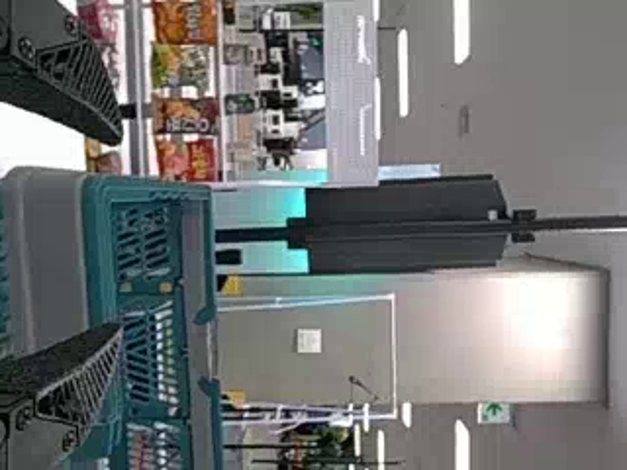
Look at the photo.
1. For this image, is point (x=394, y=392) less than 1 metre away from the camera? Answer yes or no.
no
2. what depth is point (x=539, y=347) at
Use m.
Roughly 2.28 metres from the viewpoint.
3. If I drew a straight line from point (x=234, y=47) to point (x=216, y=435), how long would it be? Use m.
Estimated: 1.19 metres.
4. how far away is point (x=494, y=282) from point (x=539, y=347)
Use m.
approx 0.41 metres
